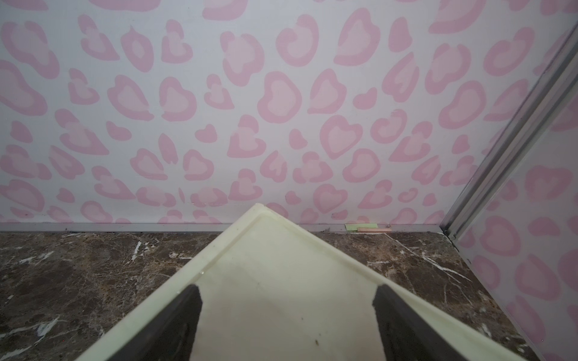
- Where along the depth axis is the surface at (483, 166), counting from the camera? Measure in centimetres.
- 38.7 cm
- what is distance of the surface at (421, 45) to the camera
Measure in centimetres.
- 28.3 cm
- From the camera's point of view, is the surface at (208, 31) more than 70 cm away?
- No
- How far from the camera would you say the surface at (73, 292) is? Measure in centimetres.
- 31.8 cm
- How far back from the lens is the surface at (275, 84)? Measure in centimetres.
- 30.7 cm
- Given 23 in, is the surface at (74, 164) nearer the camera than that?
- Yes
